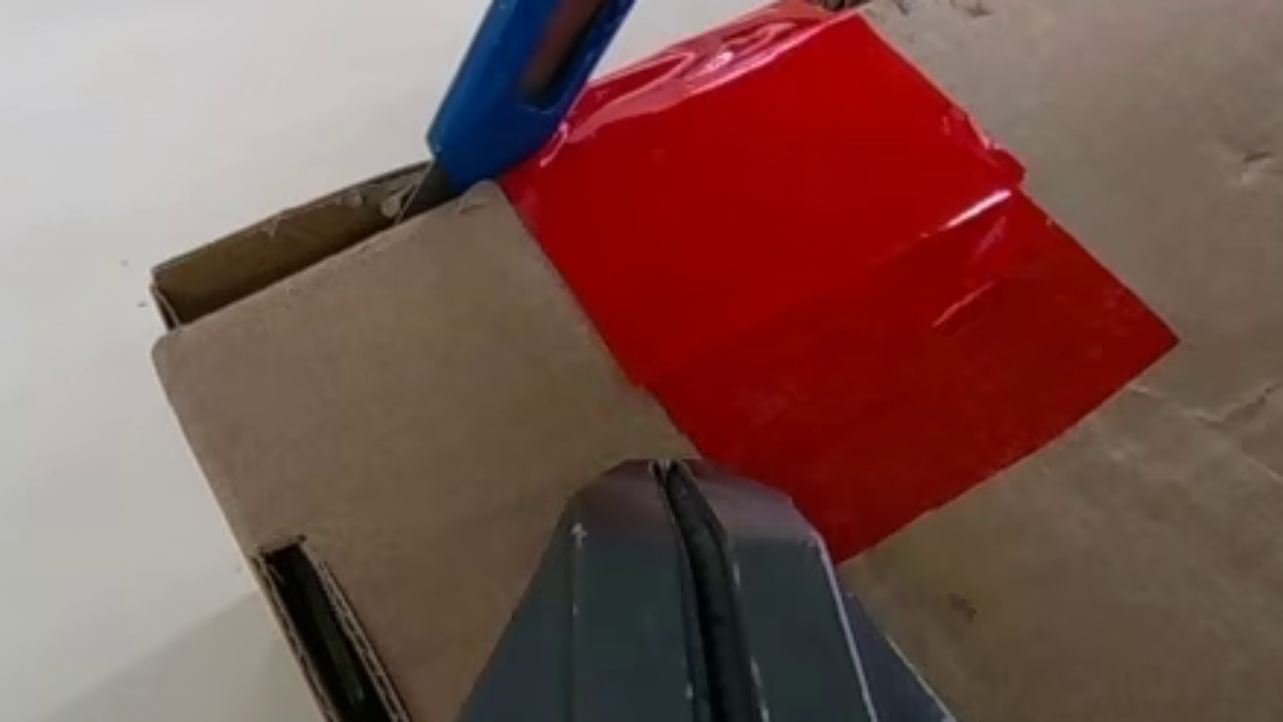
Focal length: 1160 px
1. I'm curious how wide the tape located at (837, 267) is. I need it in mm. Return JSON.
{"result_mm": 57}
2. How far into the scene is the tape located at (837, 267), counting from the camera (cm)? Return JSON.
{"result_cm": 11.6}
